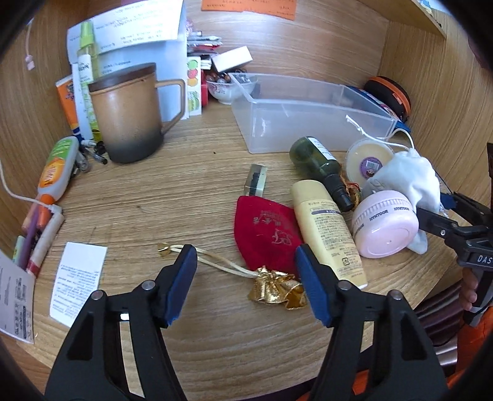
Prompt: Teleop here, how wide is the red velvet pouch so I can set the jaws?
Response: about 0.050 m

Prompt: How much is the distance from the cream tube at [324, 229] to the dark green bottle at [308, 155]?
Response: about 0.093 m

